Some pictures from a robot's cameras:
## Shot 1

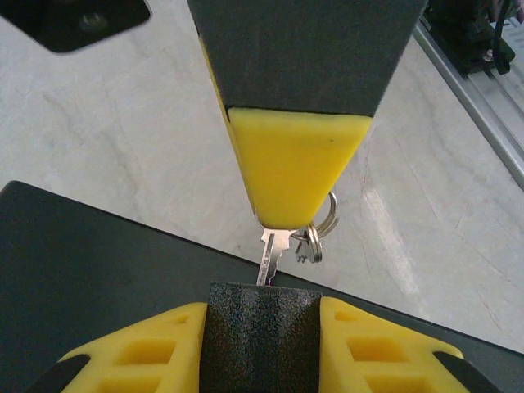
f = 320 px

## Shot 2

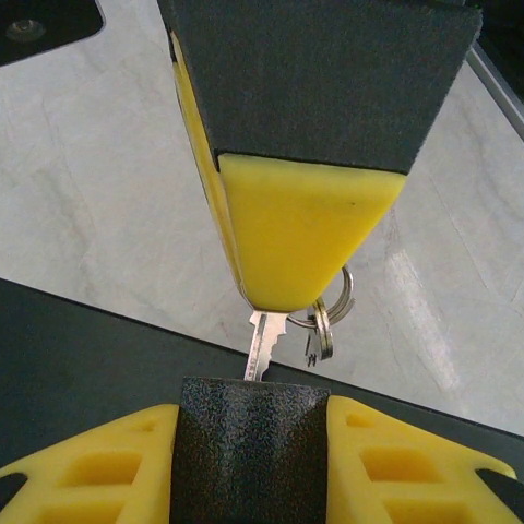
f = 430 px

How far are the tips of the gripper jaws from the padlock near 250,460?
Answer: 0.4 inches.
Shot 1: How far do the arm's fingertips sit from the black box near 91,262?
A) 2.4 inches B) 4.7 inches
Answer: A
